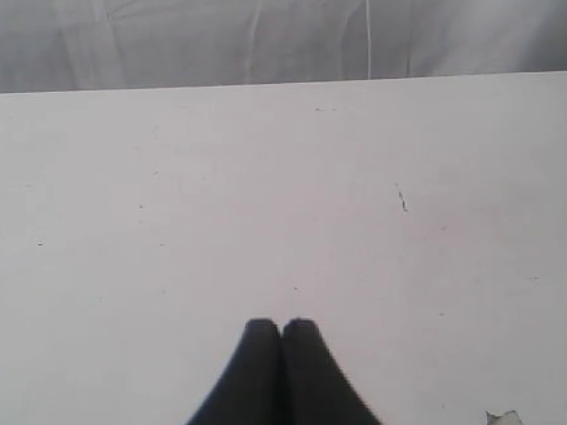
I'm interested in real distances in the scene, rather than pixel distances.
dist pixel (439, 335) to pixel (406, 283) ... 2 inches
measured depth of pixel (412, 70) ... 32 inches
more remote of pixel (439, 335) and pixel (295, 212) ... pixel (295, 212)
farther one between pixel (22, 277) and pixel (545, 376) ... pixel (22, 277)
